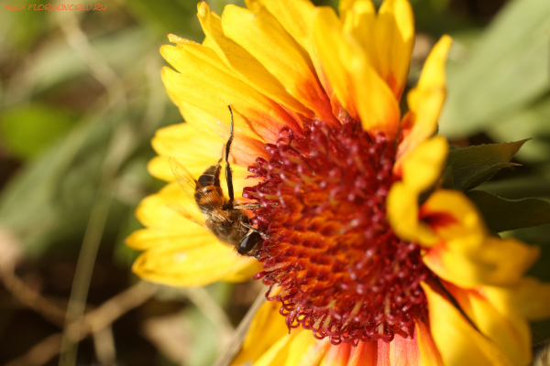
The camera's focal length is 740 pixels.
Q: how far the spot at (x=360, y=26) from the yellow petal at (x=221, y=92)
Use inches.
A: 0.8
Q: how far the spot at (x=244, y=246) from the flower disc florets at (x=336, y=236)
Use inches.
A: 0.5
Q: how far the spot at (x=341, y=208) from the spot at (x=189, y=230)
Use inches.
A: 1.1
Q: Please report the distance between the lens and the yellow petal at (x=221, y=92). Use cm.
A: 8.5
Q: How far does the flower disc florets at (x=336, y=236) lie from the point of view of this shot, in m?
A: 0.078
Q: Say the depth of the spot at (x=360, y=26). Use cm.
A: 7.3
